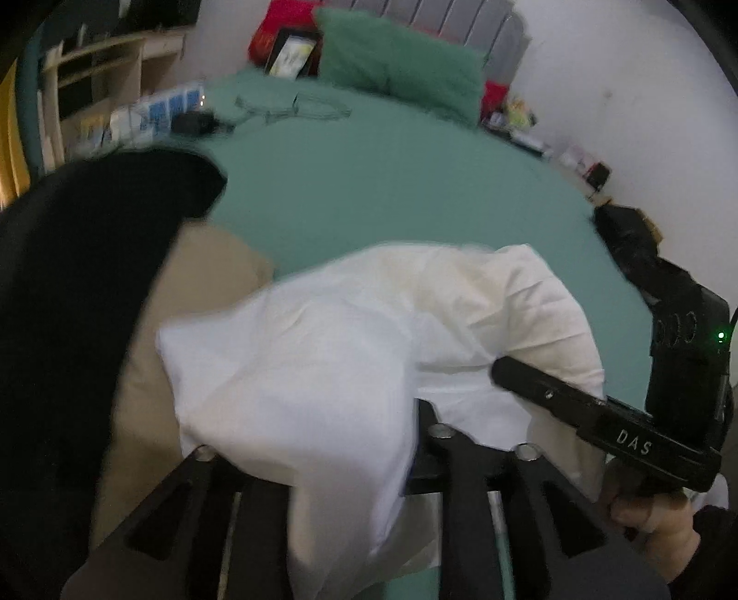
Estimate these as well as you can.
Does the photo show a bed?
Yes.
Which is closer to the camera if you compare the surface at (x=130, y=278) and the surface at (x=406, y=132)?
surface at (x=130, y=278)
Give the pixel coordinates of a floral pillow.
Floral pillow not found.
